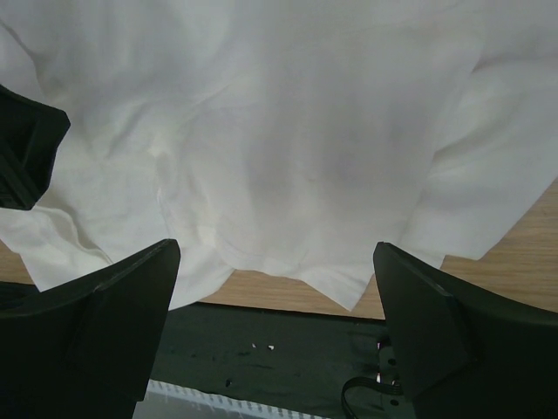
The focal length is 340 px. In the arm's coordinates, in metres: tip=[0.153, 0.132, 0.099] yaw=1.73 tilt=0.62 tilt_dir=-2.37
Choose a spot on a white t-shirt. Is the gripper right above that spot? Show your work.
White t-shirt: at (283, 135)
Where the gripper would land: (327, 190)
Error right in the image ~ -0.030 m
Error up in the image ~ 0.033 m
Image right, in the arm's axes = (cos(yaw), sin(yaw)) = (cos(1.73), sin(1.73)) = (-0.159, 0.987)
Image up, in the arm's axes = (-sin(yaw), cos(yaw)) = (-0.987, -0.159)
Move = error right * image right + error up * image up = -0.030 * (-0.159, 0.987) + 0.033 * (-0.987, -0.159) = (-0.028, -0.035) m
New position = tip + move = (0.153, 0.132) + (-0.028, -0.035) = (0.125, 0.097) m
Distance to move = sqrt((-0.028)**2 + (-0.035)**2) = 0.045 m
Lined up (within 0.02 m)? 0.045 >= 0.02, so no
